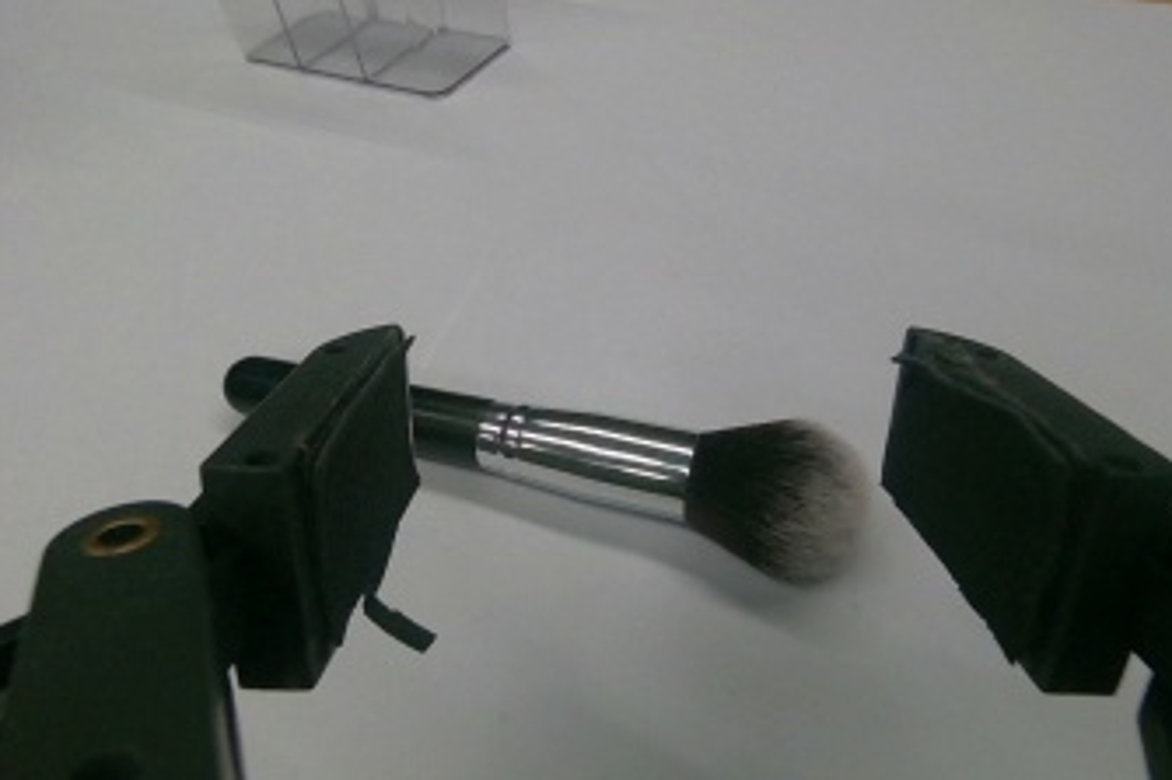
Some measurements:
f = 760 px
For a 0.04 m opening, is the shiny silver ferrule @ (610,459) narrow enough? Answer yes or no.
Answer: yes
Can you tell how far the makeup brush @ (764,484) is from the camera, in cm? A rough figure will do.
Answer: around 15 cm
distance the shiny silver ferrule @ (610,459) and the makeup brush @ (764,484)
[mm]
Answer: around 33 mm
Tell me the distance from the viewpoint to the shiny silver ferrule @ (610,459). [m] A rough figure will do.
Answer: around 0.16 m
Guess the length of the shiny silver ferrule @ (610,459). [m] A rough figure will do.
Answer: around 0.05 m
